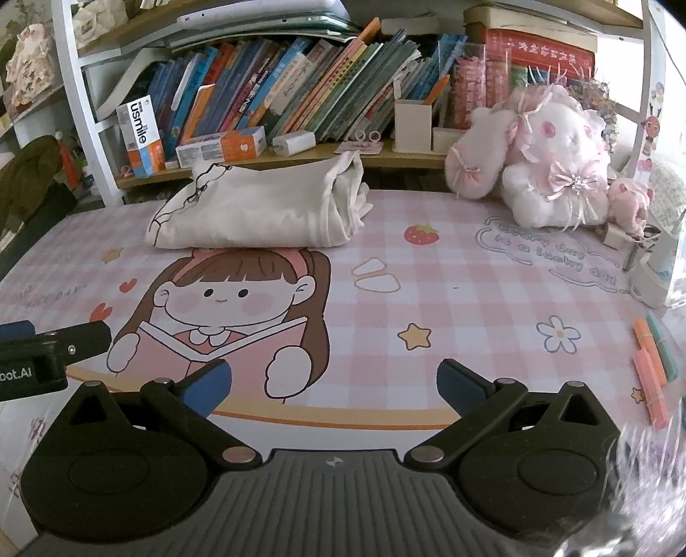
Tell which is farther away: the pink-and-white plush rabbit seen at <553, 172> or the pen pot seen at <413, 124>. The pen pot
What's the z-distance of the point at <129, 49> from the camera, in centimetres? 40.1 centimetres
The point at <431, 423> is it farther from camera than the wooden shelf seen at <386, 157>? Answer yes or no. No
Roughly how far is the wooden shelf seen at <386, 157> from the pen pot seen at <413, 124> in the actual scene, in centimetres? 5.9 centimetres
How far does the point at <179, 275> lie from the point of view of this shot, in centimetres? 31.2 centimetres
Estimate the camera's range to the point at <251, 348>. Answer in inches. 9.2 inches
